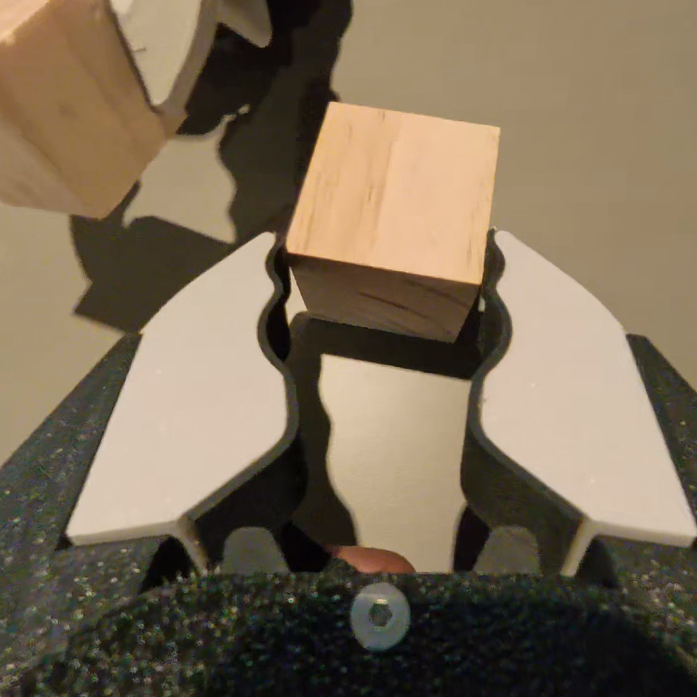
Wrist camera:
[INFO] the plain wooden cube near x=386, y=222 depth (from camera): 125 mm
[INFO] the point at x=180, y=61 depth (from camera): 110 mm
[INFO] the grey table near x=626, y=107 depth (from camera): 190 mm
[INFO] the point at x=330, y=302 depth (from camera): 149 mm
[INFO] the point at x=71, y=675 depth (from camera): 52 mm
[INFO] the point at x=565, y=426 depth (from camera): 75 mm
[INFO] depth reading for the point at x=428, y=318: 145 mm
[INFO] the point at x=603, y=423 distance to camera: 75 mm
